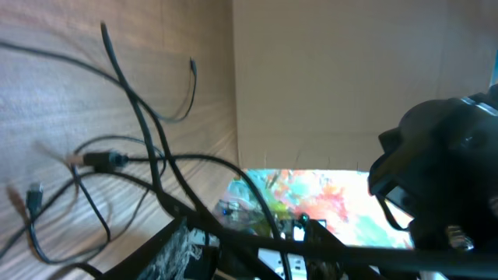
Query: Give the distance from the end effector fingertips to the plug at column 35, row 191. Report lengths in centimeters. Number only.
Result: 23.1
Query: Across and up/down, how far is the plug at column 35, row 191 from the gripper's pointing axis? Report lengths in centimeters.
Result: left: 19.2, down: 6.7
